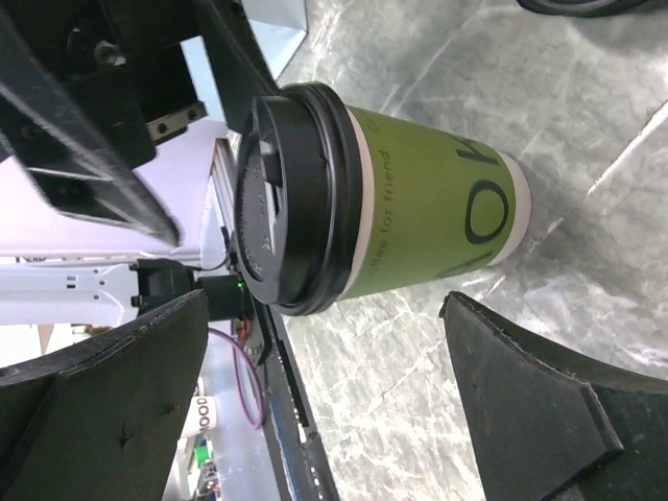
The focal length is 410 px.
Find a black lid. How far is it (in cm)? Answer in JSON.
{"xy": [297, 204], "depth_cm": 12.5}
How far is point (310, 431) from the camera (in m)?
0.417
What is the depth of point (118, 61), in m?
0.203
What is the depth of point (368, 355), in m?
0.316
